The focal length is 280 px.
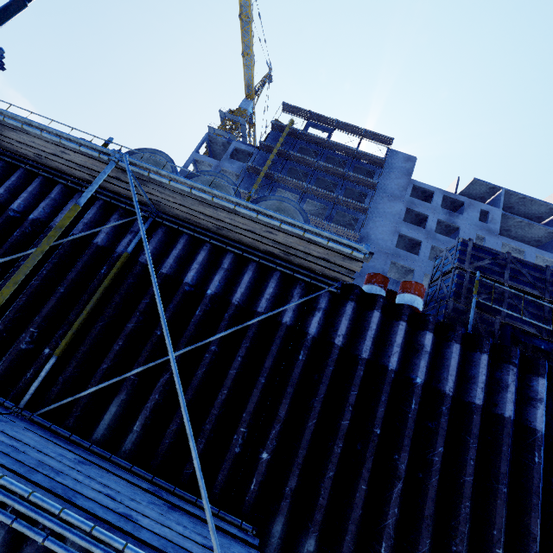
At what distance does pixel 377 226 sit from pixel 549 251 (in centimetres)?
2323

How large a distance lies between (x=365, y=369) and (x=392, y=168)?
127ft

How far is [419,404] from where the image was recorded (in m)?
4.62

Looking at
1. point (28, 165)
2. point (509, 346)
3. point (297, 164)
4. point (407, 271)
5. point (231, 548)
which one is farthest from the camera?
point (297, 164)

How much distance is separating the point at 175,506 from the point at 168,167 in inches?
278

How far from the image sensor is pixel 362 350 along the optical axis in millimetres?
4879

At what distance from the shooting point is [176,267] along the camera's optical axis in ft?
17.7

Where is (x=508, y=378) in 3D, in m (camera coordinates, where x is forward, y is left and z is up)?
(4.81, -4.04, -1.77)

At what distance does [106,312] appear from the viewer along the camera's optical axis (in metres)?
4.93

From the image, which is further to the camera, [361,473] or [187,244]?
[187,244]

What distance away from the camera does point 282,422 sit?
4.43 metres

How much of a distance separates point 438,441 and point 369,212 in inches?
1308

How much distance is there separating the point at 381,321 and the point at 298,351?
1.67 meters

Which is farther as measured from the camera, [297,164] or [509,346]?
[297,164]

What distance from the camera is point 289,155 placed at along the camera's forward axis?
118ft

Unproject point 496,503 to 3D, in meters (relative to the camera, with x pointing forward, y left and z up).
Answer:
(4.14, -3.30, -3.40)

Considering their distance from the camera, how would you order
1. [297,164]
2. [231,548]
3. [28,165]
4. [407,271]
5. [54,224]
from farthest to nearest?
[297,164]
[407,271]
[28,165]
[54,224]
[231,548]

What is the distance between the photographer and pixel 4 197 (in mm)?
5781

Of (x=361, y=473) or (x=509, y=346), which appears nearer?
(x=361, y=473)

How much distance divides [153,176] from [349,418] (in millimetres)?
4826

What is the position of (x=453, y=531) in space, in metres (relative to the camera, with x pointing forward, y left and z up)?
(4.03, -2.57, -3.72)

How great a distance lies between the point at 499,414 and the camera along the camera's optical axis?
4.63 meters

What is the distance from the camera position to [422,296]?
6039mm
